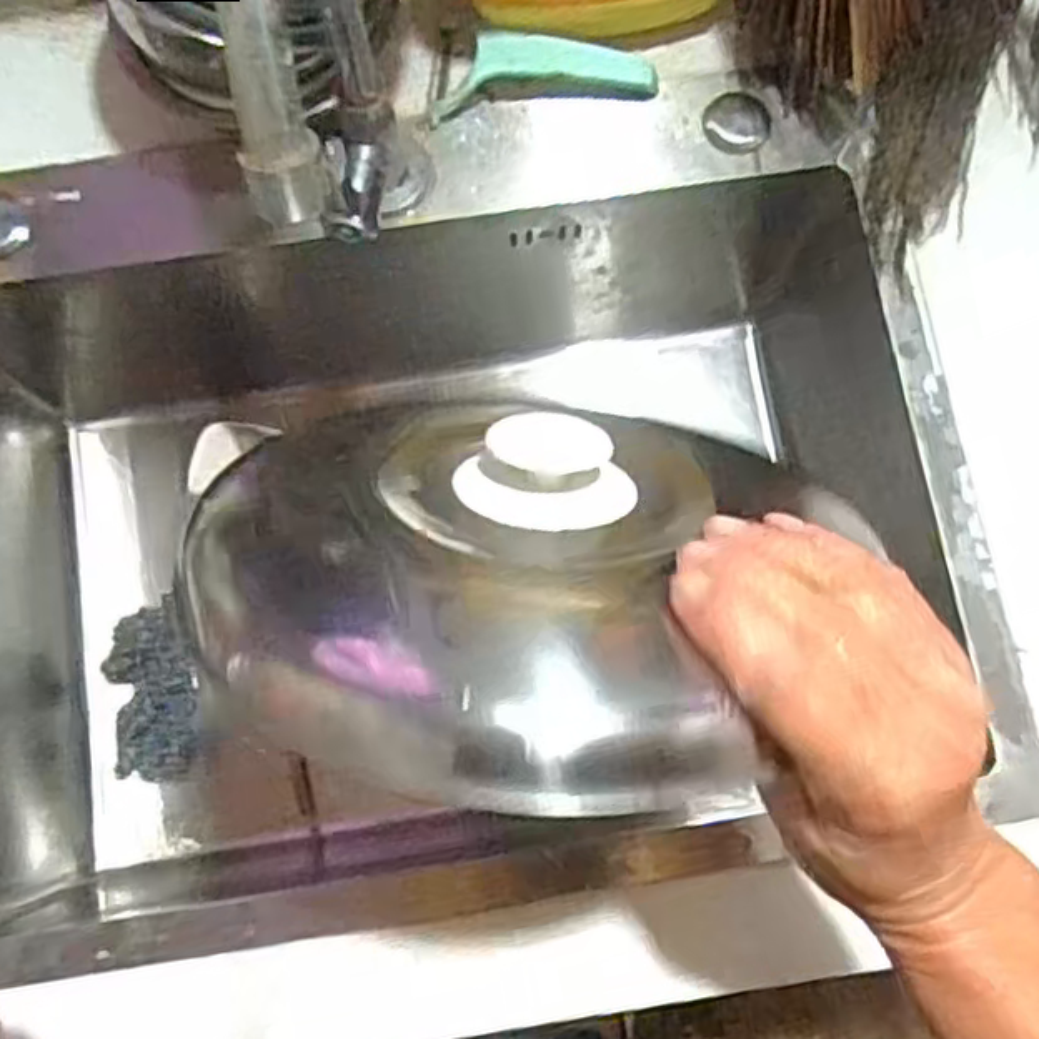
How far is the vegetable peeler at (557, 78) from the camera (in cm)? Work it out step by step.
Edge pixels: (431, 107), (658, 78)
Physical span ≈ 12.8 cm
Apparent span = √((658 − 431)² + (107 − 78)²) = 229 px
Focal length ≈ 1030 px
Distance from the camera = focal length × physical span / apparent span = 1030 × 12.8 / 229 = 57.6 cm
